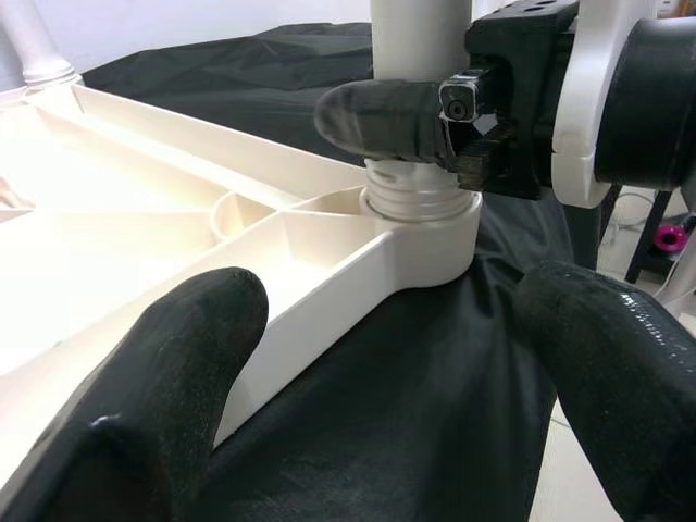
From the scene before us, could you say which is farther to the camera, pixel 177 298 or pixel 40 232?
pixel 40 232

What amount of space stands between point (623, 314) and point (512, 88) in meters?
0.086

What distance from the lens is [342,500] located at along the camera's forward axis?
0.401 ft

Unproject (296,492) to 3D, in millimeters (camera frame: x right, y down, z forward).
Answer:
(-16, 67, 124)

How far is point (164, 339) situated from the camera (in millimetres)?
66

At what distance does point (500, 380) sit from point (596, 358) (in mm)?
108

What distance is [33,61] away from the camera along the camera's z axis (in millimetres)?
427

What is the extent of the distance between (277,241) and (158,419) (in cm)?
14.3

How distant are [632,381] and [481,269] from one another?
0.152 meters

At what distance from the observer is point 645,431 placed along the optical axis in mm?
61

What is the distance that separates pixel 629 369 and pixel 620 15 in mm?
93

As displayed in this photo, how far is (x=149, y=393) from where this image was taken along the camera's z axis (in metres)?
0.058

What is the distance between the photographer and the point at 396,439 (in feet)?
0.458

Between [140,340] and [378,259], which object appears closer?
[140,340]

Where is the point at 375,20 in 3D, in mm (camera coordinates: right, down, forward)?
(9, -90, 166)

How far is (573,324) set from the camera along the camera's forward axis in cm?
7.7

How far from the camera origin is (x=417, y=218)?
185mm

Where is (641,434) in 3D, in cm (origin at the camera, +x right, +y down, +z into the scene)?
(4.1, 2.5, 6.2)

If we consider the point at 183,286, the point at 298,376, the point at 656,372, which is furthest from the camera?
the point at 298,376

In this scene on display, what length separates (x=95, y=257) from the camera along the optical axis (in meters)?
0.216

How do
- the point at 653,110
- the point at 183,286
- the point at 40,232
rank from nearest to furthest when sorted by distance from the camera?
the point at 183,286, the point at 653,110, the point at 40,232

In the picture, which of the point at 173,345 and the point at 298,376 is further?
the point at 298,376

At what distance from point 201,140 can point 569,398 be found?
0.267m
